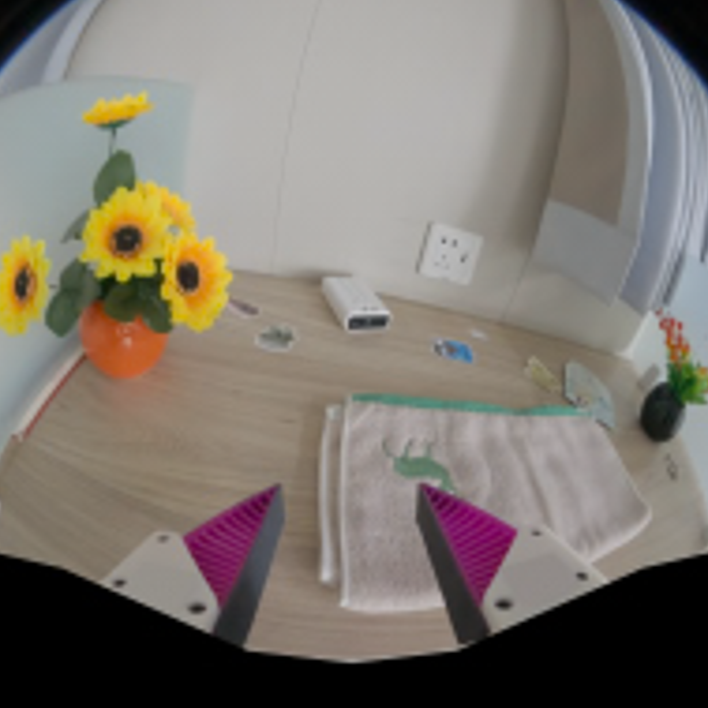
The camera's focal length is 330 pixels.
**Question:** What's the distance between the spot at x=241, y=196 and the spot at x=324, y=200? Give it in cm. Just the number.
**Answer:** 13

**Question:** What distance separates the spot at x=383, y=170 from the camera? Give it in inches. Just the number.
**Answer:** 16

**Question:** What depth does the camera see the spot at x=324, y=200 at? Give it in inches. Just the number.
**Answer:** 18

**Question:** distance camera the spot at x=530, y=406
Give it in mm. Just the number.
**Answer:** 365

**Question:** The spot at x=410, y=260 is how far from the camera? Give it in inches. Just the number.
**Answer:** 20

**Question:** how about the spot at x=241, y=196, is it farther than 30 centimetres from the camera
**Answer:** Yes

